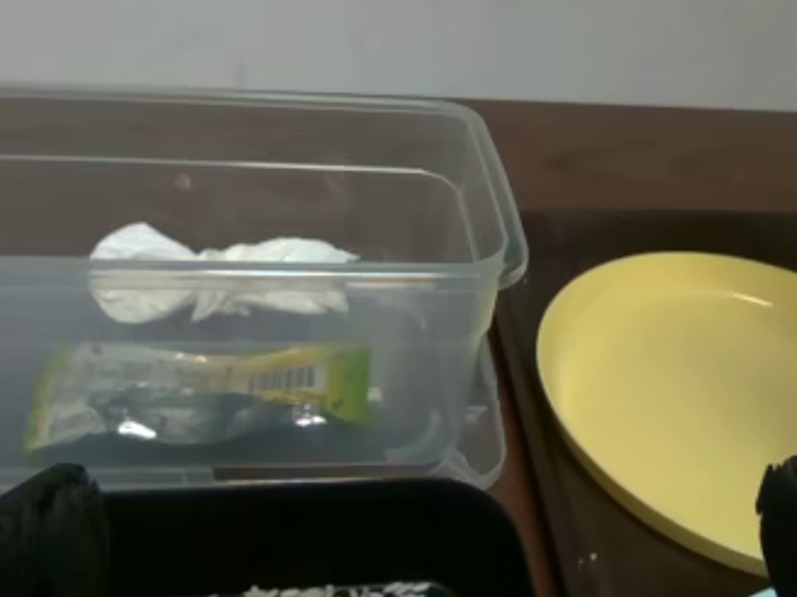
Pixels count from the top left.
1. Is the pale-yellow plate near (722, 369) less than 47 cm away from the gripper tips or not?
Yes
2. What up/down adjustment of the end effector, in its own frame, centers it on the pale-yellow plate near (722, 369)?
Down: 14.6 cm
